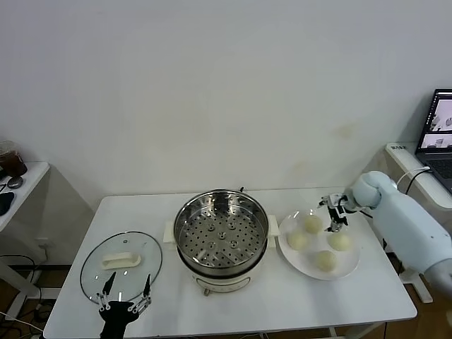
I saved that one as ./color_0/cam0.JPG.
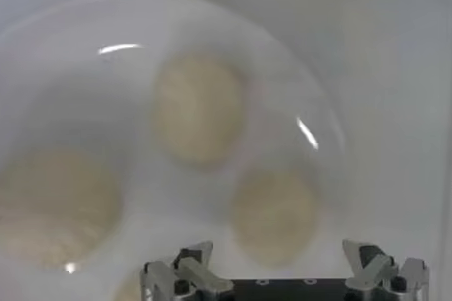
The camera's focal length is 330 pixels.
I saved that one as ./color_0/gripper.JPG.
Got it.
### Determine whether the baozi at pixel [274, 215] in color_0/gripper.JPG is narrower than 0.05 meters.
No

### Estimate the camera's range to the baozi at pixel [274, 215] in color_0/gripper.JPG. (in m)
0.301

